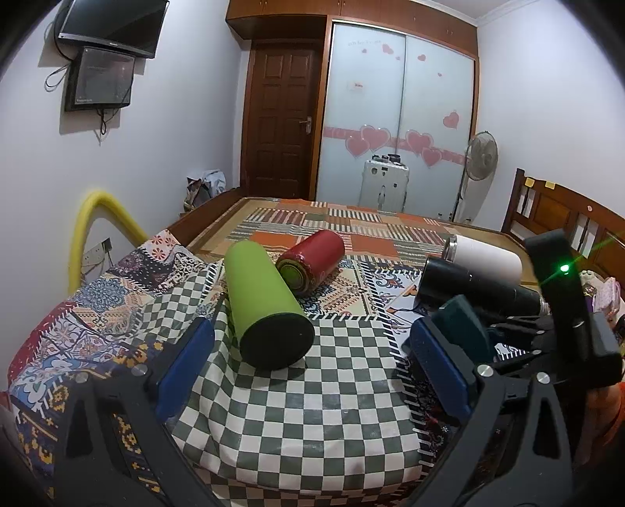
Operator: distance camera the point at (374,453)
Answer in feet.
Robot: The depth of the point at (374,453) is 0.4ft.
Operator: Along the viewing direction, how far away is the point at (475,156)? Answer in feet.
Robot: In this image, the depth of the point at (475,156) is roughly 4.7ft.
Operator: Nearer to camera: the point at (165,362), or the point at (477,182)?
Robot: Of the point at (165,362) and the point at (477,182), the lower depth value goes to the point at (165,362).
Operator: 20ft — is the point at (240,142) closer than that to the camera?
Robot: yes
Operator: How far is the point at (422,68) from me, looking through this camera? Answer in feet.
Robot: Measured from the camera, the point at (422,68) is 5.2ft away.
